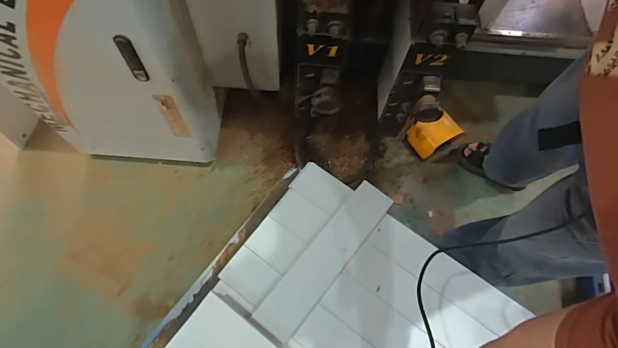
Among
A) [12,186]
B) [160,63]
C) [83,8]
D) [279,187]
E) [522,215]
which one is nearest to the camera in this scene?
[83,8]

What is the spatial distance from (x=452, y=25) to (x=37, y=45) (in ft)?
2.805

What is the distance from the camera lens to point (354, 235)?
0.762 metres

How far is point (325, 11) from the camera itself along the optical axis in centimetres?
76.3

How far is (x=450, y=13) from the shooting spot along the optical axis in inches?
30.32

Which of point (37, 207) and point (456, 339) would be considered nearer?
point (456, 339)

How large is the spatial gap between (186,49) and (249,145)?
479mm

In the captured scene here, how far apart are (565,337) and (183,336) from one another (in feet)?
1.942

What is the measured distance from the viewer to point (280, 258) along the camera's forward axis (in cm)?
74.7

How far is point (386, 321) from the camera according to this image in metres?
0.705

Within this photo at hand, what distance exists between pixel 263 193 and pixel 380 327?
2.050 feet

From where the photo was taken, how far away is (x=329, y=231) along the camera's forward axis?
2.507ft

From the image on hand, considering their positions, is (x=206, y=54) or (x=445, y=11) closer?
(x=445, y=11)

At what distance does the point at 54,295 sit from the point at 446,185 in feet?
4.252

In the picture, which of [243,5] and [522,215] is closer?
[522,215]

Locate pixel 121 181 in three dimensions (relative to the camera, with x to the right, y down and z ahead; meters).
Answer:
(-0.645, 0.028, 1.256)

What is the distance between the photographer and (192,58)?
880 mm

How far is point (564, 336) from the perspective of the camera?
0.304 m

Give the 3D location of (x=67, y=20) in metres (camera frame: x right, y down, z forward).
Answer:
(-0.434, -0.276, 0.657)

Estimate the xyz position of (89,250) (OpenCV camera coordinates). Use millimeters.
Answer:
(-689, 240, 1150)

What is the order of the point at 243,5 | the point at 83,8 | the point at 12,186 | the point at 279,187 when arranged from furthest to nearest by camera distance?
the point at 12,186 → the point at 279,187 → the point at 243,5 → the point at 83,8

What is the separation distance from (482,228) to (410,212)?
0.275m

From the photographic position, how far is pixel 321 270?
0.738 m
